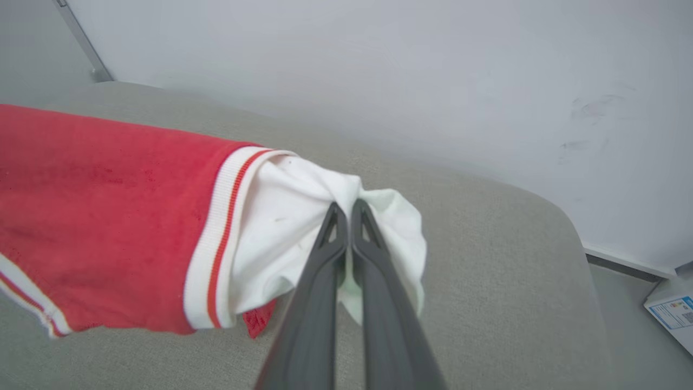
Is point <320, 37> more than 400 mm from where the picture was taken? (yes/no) Yes
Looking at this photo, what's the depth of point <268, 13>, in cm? 56
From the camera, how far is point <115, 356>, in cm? 28
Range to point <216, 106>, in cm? 55
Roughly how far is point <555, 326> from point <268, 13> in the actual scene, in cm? 75
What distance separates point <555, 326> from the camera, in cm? 32
